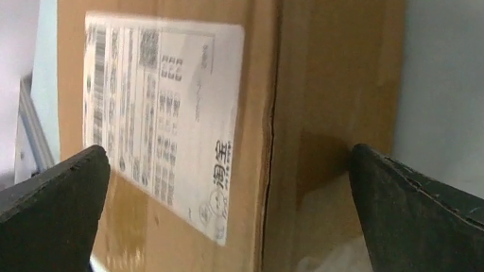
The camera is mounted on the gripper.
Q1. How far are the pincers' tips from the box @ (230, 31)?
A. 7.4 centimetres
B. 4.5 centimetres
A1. B. 4.5 centimetres

